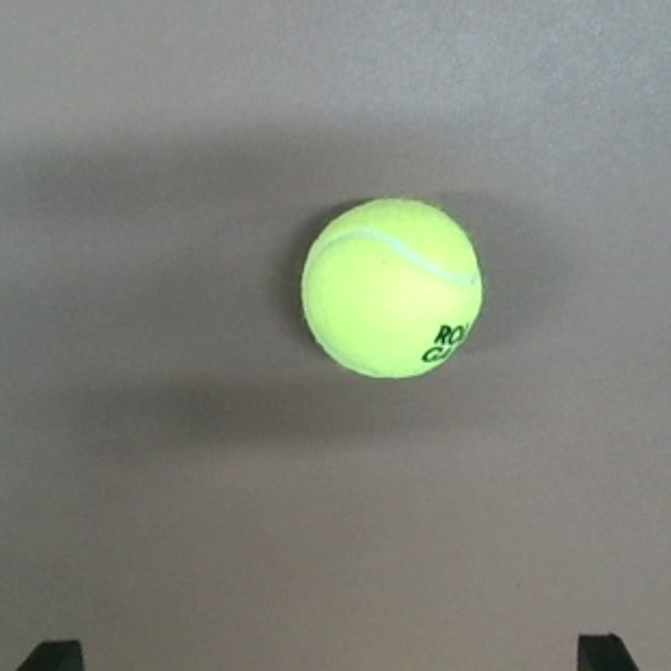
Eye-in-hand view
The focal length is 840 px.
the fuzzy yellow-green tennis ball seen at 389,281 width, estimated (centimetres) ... 6.6
